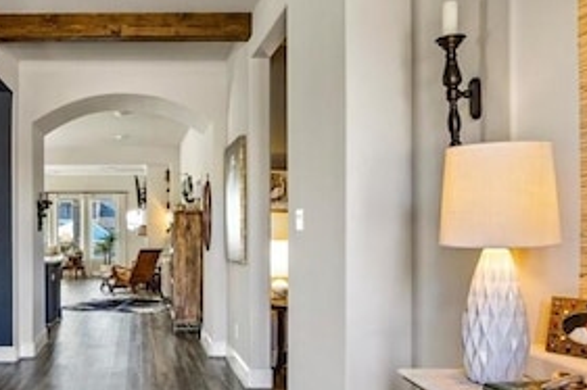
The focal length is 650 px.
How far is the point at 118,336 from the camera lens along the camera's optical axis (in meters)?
6.88

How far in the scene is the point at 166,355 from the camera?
5.91 meters

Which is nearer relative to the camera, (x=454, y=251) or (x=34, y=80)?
(x=454, y=251)

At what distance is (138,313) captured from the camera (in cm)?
888

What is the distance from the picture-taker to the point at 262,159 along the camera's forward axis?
4.83 meters

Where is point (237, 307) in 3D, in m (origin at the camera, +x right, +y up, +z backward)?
(-0.47, -0.91, -5.24)

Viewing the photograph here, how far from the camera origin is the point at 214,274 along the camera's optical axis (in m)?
6.11

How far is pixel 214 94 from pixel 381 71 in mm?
3412

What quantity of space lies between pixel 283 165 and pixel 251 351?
3580mm

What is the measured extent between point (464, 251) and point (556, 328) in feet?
1.68

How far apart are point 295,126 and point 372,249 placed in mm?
1108

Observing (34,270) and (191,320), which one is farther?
(191,320)

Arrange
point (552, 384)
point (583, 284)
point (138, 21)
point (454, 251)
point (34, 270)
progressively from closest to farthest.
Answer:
point (552, 384), point (583, 284), point (454, 251), point (138, 21), point (34, 270)

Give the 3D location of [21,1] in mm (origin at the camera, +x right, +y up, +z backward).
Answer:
(-1918, 1382, -4415)

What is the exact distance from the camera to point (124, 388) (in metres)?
4.55

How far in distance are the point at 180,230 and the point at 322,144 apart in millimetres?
4770

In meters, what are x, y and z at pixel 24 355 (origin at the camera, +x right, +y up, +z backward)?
(-2.41, -1.44, -5.44)

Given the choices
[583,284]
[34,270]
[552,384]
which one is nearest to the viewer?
[552,384]

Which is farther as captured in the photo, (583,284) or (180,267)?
(180,267)

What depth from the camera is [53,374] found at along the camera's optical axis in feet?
16.1

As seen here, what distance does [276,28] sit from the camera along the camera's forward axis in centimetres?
427

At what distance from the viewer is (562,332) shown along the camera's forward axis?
1.90 meters

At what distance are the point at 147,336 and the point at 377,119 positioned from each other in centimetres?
494
